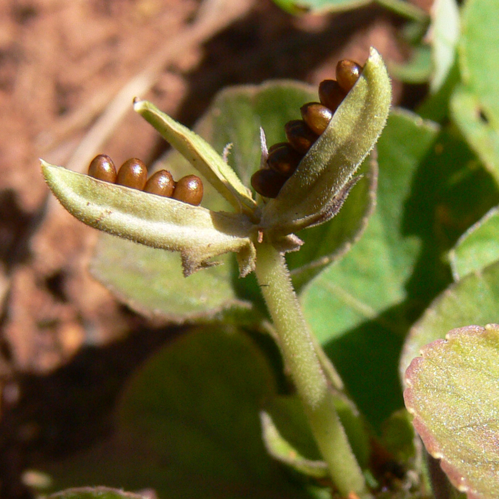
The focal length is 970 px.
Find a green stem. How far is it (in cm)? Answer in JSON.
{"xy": [308, 371], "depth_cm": 5.5}
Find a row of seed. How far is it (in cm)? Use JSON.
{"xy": [305, 131], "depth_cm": 4.9}
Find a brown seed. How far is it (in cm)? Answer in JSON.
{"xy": [267, 182], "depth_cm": 5.0}
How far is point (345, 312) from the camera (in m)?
0.08
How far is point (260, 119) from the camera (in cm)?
7.6
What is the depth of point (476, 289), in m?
0.06
